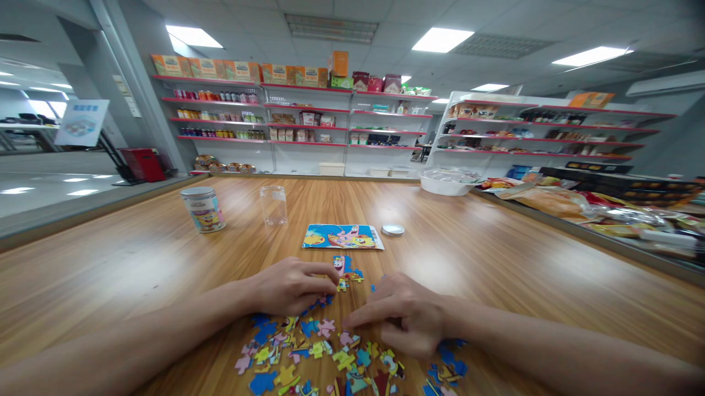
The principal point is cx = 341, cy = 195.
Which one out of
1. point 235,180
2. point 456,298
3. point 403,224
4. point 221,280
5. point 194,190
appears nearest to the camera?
point 456,298

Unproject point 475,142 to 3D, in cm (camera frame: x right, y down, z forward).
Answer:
(242.3, -126.9, 310.2)

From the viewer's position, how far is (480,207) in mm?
600

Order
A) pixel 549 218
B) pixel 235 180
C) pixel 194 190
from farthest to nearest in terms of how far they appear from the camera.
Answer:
1. pixel 235 180
2. pixel 549 218
3. pixel 194 190

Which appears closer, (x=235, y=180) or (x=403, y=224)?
(x=403, y=224)

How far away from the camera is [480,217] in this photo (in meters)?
0.514

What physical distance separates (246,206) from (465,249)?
0.584m

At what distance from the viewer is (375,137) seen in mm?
2752

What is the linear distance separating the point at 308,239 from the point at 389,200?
37.9 centimetres

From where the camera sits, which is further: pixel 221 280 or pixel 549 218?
pixel 549 218

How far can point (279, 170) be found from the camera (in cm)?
302.0

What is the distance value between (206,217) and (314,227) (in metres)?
0.232

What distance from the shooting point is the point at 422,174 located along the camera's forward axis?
2.530 ft

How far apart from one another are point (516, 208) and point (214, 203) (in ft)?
2.909

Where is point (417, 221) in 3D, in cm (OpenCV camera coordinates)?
(21.3, 9.5, 47.7)

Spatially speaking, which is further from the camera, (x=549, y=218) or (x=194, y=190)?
(x=549, y=218)

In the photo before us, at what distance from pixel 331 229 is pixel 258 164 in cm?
324.9

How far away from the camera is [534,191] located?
2.138 feet

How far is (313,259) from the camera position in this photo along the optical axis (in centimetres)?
31.5

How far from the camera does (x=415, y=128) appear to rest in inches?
117.03

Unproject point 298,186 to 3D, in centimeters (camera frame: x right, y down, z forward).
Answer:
(-18.0, -5.0, 72.9)

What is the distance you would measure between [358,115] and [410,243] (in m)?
2.807

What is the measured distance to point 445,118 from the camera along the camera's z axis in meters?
2.686
